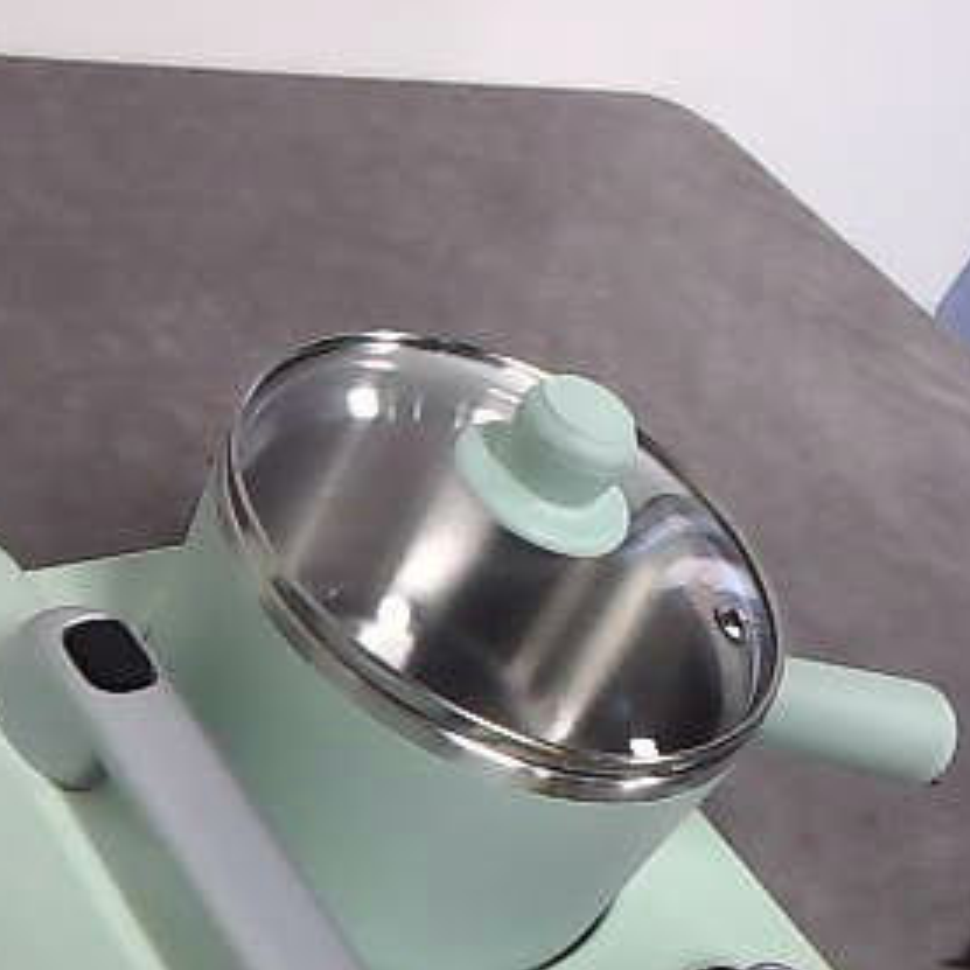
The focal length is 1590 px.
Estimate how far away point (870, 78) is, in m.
1.317
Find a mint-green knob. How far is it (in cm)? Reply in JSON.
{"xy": [548, 467], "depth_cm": 38.6}
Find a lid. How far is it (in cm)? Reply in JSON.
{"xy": [463, 527], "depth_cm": 39.3}
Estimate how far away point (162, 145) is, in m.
0.788
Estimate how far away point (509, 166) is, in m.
0.943
